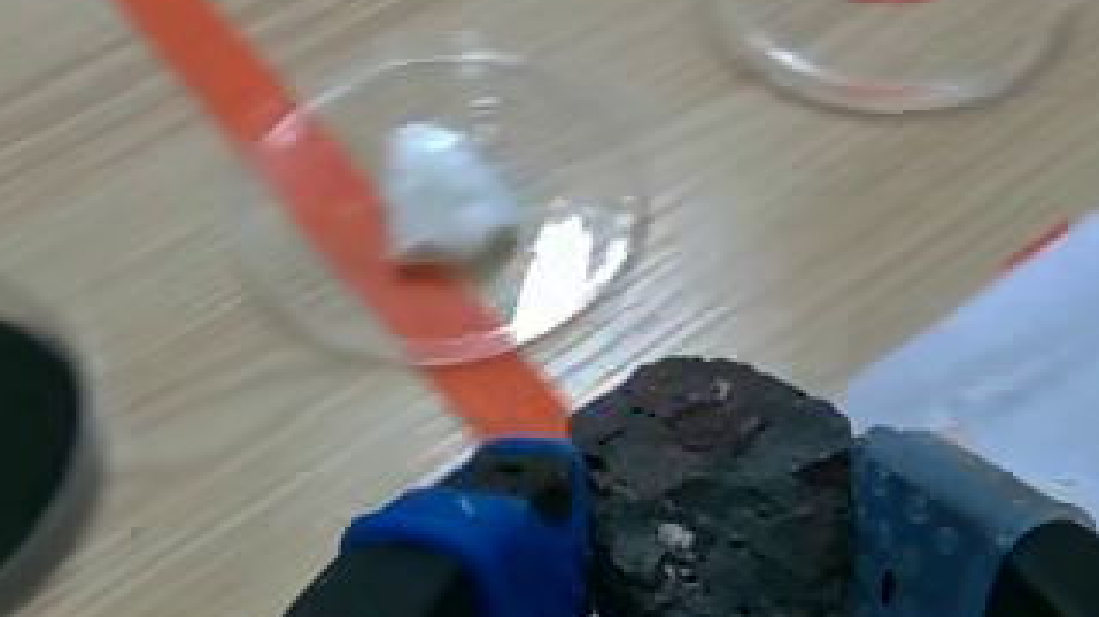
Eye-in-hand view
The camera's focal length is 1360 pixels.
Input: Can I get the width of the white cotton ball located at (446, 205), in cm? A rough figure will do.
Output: 3 cm.
